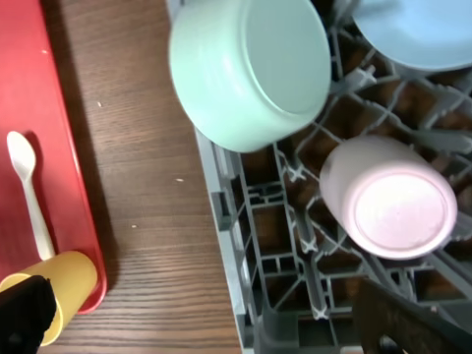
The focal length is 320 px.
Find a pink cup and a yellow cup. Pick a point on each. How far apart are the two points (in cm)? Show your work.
Pink cup: pixel (387, 196), depth ≈ 17.4 cm
Yellow cup: pixel (69, 269), depth ≈ 33.9 cm
Gap across the image ≈ 25.9 cm
Depth gap = 33.9 - 17.4 = 16.5 cm
Total distance = sqrt(gap across the image^2 + depth gap^2) = sqrt(25.9^2 + 16.5^2) = 30.7 cm
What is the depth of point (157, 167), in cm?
33.8
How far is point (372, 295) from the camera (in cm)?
8.5
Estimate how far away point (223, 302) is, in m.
0.347
